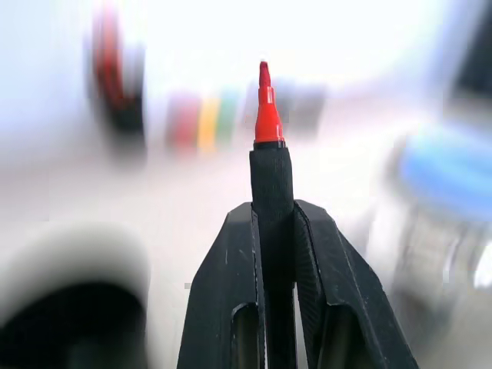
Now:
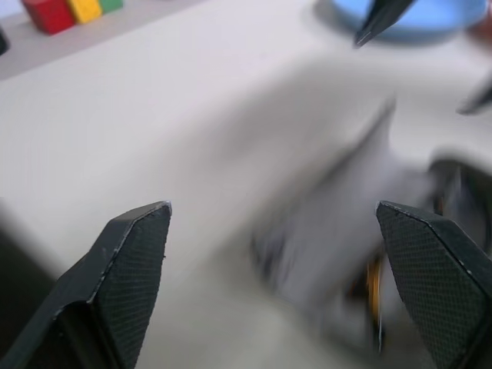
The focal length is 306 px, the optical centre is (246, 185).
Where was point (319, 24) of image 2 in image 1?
[387, 180]
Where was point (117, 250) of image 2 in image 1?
on the gripper
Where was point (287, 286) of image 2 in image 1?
out of view
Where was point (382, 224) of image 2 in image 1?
on the gripper
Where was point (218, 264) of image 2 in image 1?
out of view
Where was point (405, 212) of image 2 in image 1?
on the gripper
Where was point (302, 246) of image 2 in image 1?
out of view
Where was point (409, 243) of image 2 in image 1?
on the gripper
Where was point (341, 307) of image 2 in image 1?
out of view
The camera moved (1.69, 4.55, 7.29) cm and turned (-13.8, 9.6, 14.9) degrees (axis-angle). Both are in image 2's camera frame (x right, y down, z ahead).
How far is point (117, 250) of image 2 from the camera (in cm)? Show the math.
In image 1: it moves with the camera, so can't triangulate
Depth by eye ~ 6.5 cm
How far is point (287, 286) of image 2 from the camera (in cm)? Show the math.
In image 1: out of view, so can't triangulate
Depth by eye ~ 16.4 cm
